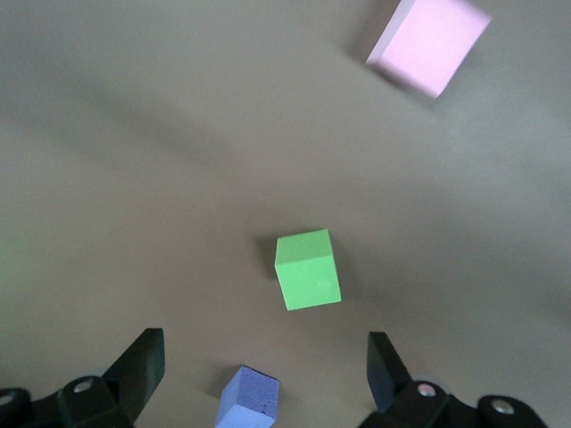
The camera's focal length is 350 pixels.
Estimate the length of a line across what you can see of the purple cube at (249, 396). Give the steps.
True span: about 7.9 cm
Endpoints: (221, 396), (278, 396)
Apparent span = 278 - 221 = 57 px
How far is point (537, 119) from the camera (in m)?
0.348
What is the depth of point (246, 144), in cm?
36.5
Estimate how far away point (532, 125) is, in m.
0.350
